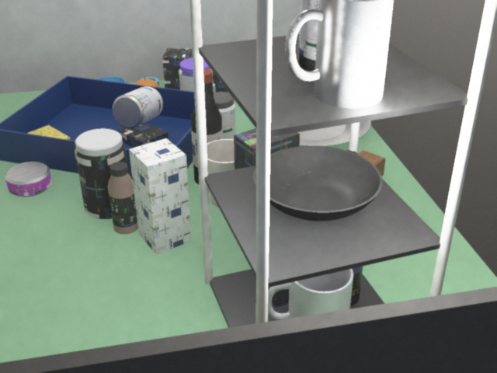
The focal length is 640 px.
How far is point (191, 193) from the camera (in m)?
1.27
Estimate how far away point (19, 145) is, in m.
1.34
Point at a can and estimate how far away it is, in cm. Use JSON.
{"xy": [137, 107], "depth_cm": 137.7}
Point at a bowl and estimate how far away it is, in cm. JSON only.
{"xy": [321, 183], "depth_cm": 90.7}
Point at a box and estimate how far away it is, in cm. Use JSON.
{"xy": [161, 195], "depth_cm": 105.0}
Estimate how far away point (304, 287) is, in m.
0.87
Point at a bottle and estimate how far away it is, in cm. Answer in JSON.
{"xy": [122, 199], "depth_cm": 111.3}
